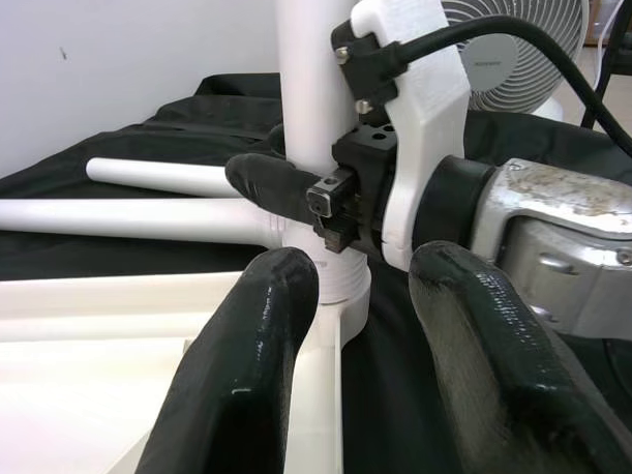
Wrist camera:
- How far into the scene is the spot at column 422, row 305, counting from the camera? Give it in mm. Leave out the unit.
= 94
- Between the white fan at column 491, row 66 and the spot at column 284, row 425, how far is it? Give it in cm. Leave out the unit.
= 50.8
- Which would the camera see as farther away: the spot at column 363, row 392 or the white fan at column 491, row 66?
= white fan at column 491, row 66
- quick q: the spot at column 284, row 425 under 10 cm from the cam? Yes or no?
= yes
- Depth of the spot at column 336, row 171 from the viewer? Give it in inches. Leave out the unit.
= 7.1
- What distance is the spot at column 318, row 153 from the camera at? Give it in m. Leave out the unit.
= 0.188
